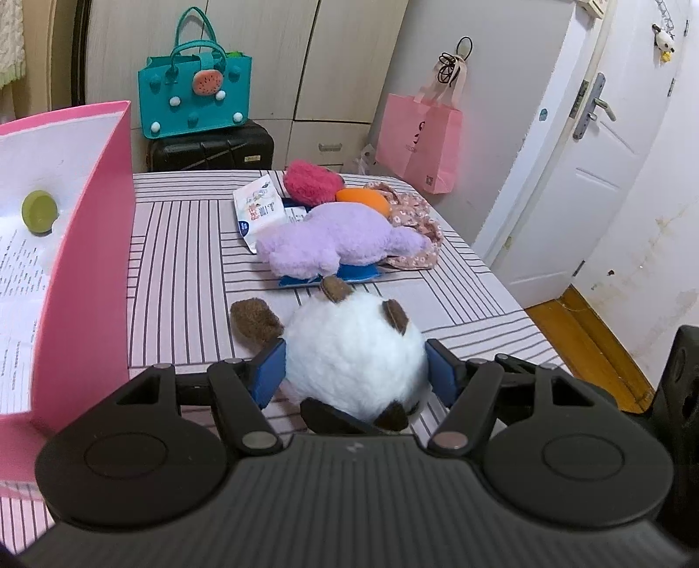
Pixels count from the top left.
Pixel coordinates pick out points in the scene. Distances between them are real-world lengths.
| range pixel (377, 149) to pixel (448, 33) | 489 mm |
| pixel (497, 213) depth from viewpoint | 849 mm |
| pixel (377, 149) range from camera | 1082 mm |
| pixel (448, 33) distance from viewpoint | 829 mm |
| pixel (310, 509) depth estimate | 39 mm |
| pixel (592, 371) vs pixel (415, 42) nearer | pixel (415, 42) |
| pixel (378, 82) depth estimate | 1099 mm |
